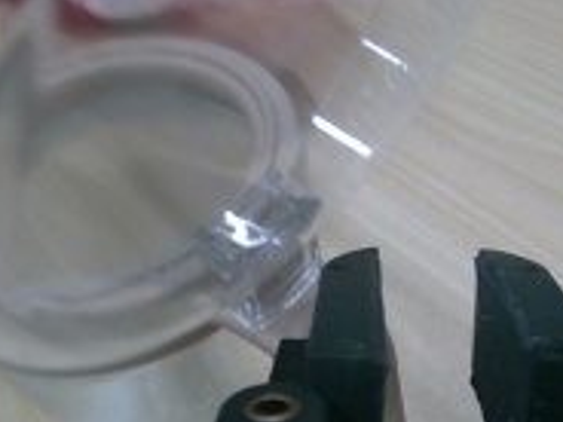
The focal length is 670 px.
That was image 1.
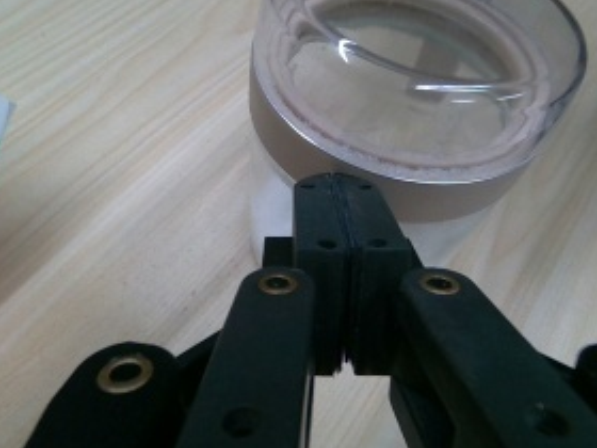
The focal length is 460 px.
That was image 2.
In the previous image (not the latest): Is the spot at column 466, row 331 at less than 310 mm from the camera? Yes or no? yes
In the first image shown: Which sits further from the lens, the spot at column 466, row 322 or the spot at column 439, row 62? Between the spot at column 439, row 62 and the spot at column 466, row 322, the one lying at greater depth is the spot at column 439, row 62.
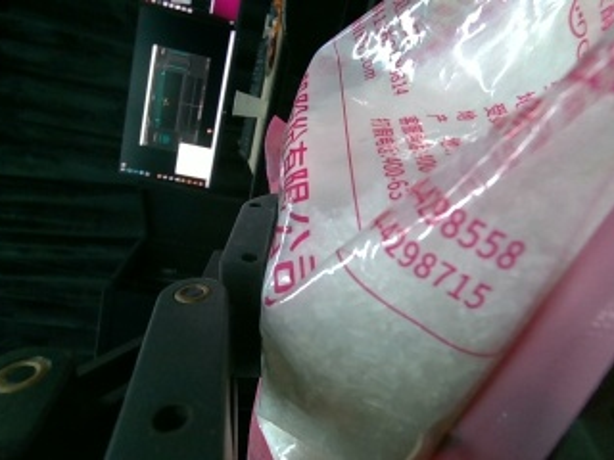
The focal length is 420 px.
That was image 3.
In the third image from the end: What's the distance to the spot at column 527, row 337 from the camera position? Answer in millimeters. The photo places the spot at column 527, row 337 at a depth of 71 mm.
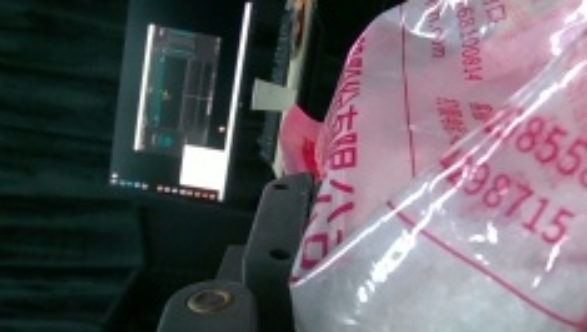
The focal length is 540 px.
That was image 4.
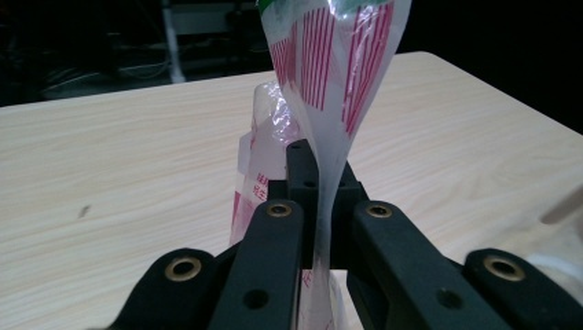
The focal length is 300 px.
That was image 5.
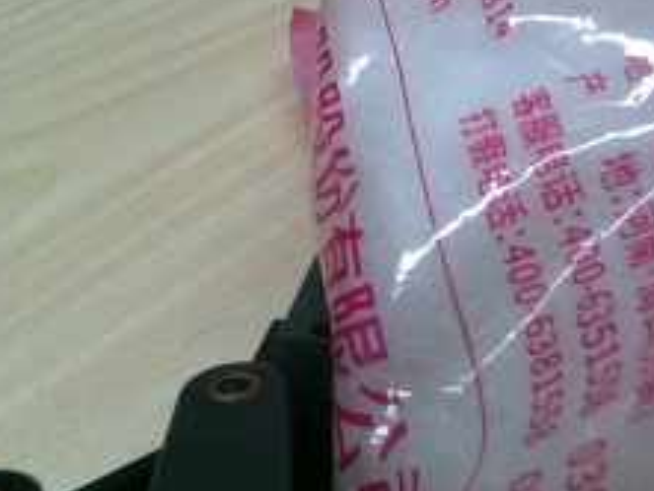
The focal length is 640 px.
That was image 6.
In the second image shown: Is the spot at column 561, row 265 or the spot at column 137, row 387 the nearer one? Comparing the spot at column 561, row 265 and the spot at column 137, row 387, the smaller distance from the camera belongs to the spot at column 137, row 387.
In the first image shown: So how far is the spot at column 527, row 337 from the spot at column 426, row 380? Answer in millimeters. The segment joining the spot at column 527, row 337 and the spot at column 426, row 380 has a length of 125 mm.
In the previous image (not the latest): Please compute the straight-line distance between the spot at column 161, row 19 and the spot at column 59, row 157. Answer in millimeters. The distance separating the spot at column 161, row 19 and the spot at column 59, row 157 is roughly 1419 mm.
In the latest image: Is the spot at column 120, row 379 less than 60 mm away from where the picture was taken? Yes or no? no
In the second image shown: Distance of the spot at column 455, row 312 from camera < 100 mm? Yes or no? yes
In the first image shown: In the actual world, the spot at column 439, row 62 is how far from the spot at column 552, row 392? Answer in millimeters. The distance separating the spot at column 439, row 62 and the spot at column 552, row 392 is roughly 241 mm.
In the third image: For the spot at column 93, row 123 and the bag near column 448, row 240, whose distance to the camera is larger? In terms of distance to the camera, between the spot at column 93, row 123 and the bag near column 448, row 240 the larger belongs to the spot at column 93, row 123.
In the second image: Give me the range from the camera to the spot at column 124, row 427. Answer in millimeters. The spot at column 124, row 427 lies at roughly 53 mm from the camera.
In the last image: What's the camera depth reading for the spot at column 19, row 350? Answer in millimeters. From the lens, the spot at column 19, row 350 is about 138 mm away.
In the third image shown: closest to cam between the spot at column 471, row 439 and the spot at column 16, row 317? Out of the spot at column 471, row 439 and the spot at column 16, row 317, closest to the camera is the spot at column 471, row 439.
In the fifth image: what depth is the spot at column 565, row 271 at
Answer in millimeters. The spot at column 565, row 271 sits 289 mm from the camera.
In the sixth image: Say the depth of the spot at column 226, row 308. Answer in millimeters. In camera coordinates, the spot at column 226, row 308 has a depth of 134 mm.
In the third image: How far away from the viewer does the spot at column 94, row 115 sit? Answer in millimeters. From the look of it, the spot at column 94, row 115 is 2029 mm from the camera.
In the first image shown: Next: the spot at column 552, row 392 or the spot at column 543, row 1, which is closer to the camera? Between the spot at column 543, row 1 and the spot at column 552, row 392, the nearer to the camera turns out to be the spot at column 552, row 392.
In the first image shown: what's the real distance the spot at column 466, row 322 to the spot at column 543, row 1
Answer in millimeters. Between the spot at column 466, row 322 and the spot at column 543, row 1, the distance is 184 mm.
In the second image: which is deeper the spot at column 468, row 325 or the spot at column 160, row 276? Seen from the camera, of the spot at column 468, row 325 and the spot at column 160, row 276 the further one is the spot at column 160, row 276.
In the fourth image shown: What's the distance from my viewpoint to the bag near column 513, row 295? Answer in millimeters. The bag near column 513, row 295 sits 59 mm from the camera.
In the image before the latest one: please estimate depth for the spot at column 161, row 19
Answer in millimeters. The depth of the spot at column 161, row 19 is 1486 mm.
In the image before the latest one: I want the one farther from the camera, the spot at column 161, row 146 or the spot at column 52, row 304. Seen from the camera, of the spot at column 161, row 146 and the spot at column 52, row 304 the further one is the spot at column 161, row 146.
